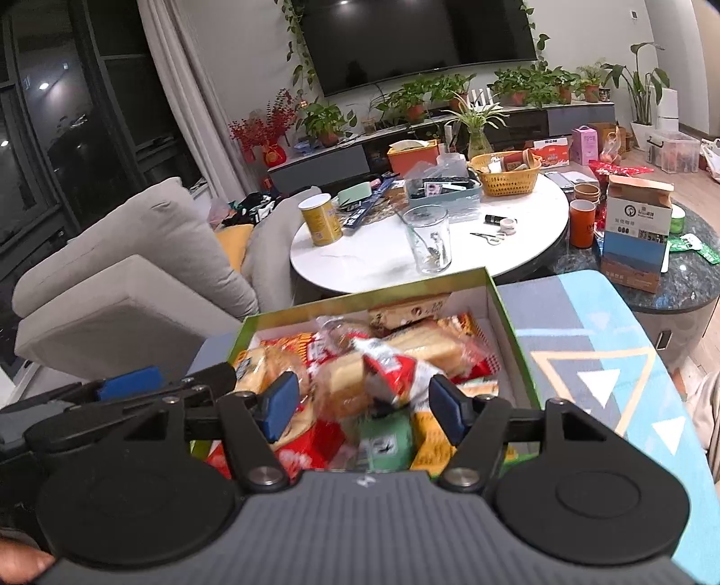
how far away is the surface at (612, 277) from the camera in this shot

The depth is 1.8 feet.

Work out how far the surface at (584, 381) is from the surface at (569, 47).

Straight line: 9.2 feet.

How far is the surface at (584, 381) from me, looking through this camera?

Approximately 0.8 feet.

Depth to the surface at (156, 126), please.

I'd say 5.3 feet.

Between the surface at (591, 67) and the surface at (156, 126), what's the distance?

Just about 10.5 feet.

